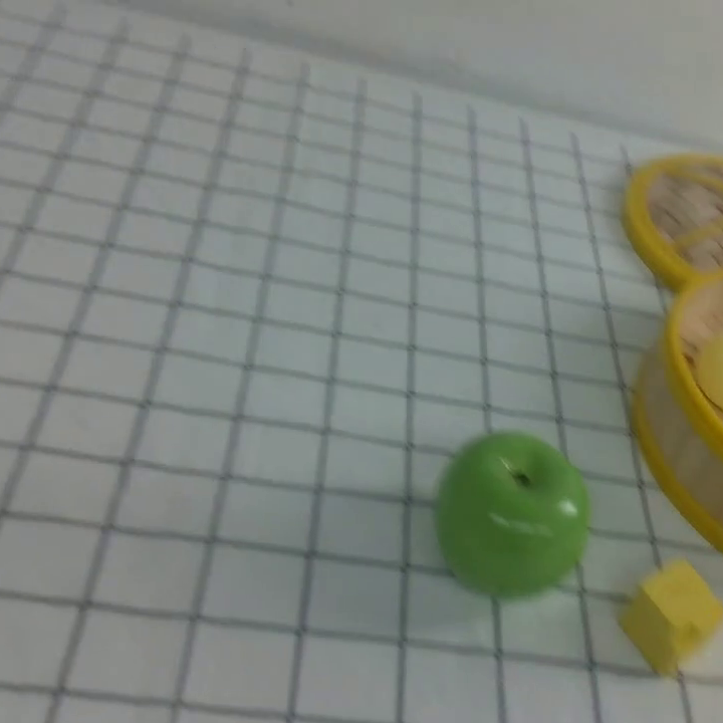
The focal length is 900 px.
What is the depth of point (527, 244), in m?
0.701
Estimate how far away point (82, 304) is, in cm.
53.3
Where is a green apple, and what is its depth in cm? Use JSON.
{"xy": [511, 513], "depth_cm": 42.9}
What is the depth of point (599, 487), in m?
0.547
